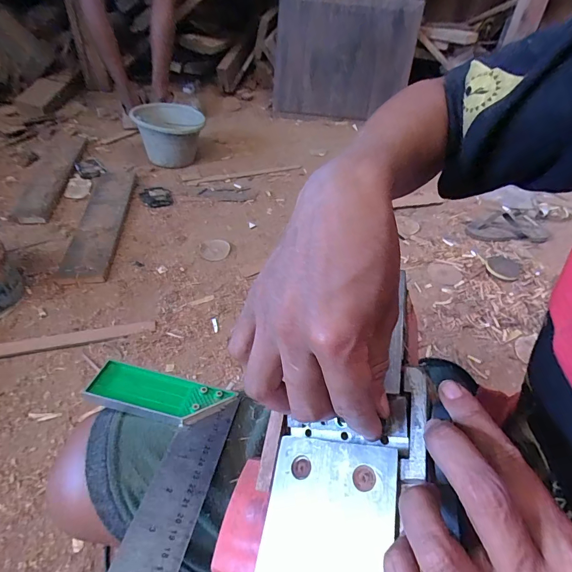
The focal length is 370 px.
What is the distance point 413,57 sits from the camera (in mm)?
1993

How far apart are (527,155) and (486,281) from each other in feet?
2.789

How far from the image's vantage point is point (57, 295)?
2.948ft

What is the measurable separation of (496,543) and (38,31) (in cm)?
245.6

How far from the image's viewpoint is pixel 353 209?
0.191m

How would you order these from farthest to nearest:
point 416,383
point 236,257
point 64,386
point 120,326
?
point 236,257, point 120,326, point 64,386, point 416,383

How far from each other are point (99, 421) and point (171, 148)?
4.131 ft

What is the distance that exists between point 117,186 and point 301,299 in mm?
1303

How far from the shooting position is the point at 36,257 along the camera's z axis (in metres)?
1.001

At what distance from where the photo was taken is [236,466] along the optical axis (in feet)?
0.957

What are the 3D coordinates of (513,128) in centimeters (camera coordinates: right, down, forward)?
(16.8, -11.6, 27.3)

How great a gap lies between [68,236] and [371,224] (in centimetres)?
111.3

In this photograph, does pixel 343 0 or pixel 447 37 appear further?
pixel 447 37

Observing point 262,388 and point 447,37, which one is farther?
point 447,37

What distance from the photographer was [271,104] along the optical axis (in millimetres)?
2095

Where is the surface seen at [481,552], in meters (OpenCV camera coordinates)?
(0.085, 0.116, 0.161)

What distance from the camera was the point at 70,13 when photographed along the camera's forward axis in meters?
1.813

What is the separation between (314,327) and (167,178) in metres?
1.355

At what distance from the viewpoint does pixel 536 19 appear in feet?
6.577

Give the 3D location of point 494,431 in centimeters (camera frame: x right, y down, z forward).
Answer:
(10.4, 7.3, 18.5)

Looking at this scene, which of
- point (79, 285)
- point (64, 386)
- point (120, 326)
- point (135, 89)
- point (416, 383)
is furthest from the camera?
point (135, 89)

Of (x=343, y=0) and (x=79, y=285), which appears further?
(x=343, y=0)

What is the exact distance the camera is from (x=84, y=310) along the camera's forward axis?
0.869 metres
